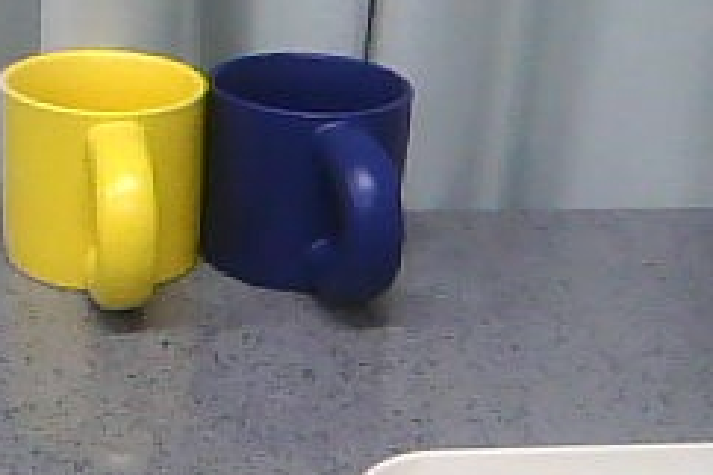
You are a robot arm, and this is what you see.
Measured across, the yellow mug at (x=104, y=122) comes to 8.2 centimeters.
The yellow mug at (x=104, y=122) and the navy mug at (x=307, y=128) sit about 8.1 centimeters from each other.
